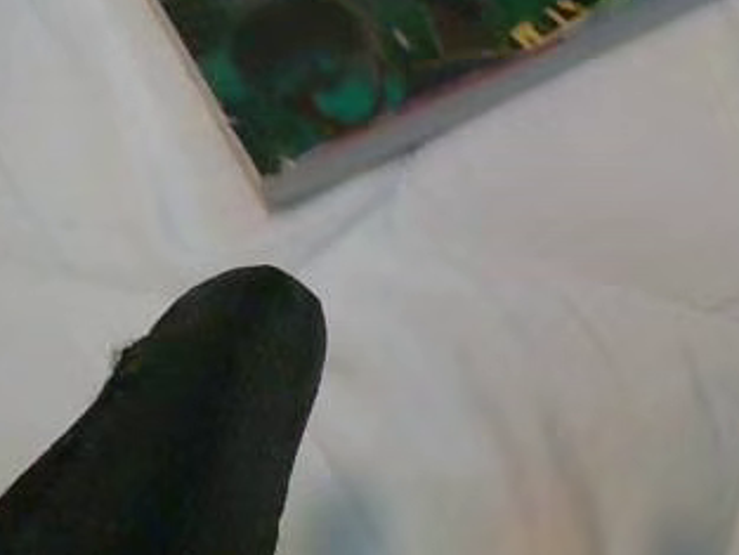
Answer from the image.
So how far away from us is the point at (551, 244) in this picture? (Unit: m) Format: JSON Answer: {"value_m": 0.193}
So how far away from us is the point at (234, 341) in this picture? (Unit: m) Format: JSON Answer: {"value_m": 0.085}
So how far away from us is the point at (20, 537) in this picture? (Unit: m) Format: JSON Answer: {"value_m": 0.067}
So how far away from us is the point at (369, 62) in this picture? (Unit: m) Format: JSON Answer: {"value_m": 0.202}
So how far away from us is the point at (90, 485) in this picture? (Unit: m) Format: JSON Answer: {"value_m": 0.069}
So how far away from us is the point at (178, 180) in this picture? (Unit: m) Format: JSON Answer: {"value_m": 0.198}
